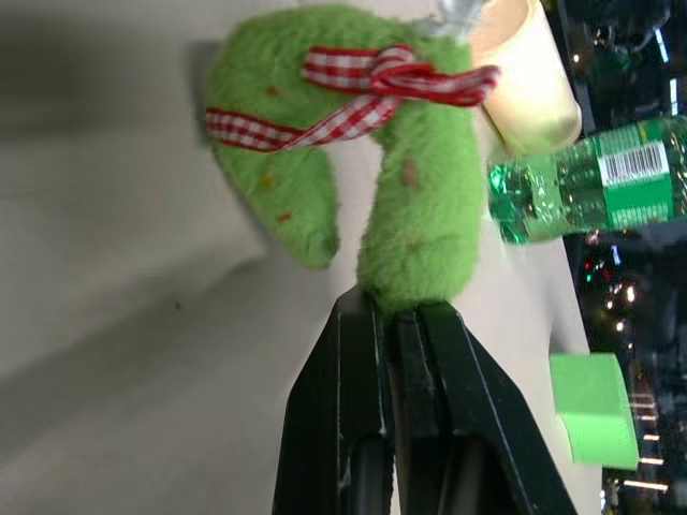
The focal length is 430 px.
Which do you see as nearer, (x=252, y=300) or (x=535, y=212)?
(x=252, y=300)

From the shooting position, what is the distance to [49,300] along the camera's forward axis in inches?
2.80

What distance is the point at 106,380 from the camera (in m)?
0.08

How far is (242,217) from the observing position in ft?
0.36

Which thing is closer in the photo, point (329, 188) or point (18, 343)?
point (18, 343)

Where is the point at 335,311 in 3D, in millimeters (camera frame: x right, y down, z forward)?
(-1, 10, 76)

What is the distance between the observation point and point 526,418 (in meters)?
0.06

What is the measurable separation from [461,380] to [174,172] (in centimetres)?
7.4

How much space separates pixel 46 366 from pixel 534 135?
1.092 feet

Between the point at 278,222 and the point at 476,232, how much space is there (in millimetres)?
44

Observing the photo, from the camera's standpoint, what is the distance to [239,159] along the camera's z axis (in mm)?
93

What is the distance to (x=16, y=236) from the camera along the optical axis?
68mm

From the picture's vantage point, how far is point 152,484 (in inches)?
3.14

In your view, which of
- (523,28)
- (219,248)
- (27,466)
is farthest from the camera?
(523,28)

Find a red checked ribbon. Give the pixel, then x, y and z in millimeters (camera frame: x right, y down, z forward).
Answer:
(368, 115), at (5, -25, 75)

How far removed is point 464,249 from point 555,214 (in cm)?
23.7

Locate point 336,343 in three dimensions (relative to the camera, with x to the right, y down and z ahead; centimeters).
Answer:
(0.0, 1.4, 6.9)

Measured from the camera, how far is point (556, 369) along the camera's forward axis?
14.07 inches
